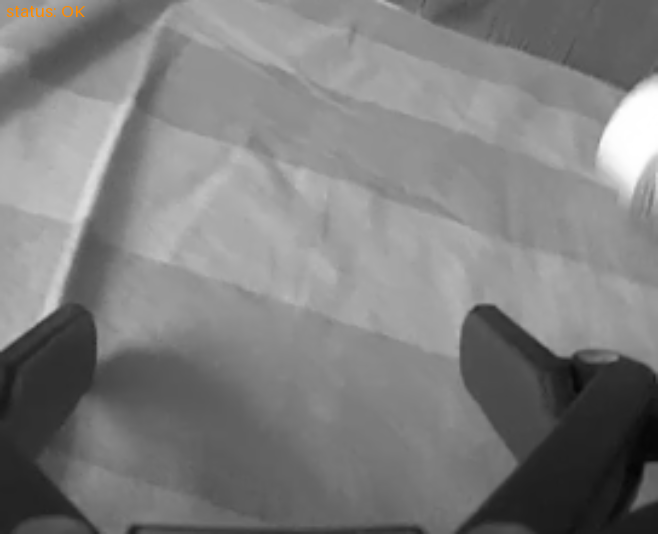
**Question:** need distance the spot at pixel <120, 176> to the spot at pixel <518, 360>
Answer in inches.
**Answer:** about 5.1 inches

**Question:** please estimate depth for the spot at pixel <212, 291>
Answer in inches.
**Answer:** about 7.4 inches

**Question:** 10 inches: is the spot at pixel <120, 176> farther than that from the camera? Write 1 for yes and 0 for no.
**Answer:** 0

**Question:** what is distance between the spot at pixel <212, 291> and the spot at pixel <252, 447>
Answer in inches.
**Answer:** about 1.8 inches

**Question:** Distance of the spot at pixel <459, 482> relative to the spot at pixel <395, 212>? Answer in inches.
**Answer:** about 3.7 inches

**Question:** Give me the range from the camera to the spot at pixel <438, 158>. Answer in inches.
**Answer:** about 10.5 inches

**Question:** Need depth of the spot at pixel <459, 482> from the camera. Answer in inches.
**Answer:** about 6.7 inches

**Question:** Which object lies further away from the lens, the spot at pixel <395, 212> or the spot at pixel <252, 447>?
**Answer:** the spot at pixel <395, 212>

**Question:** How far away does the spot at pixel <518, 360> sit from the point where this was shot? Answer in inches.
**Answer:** about 4.7 inches

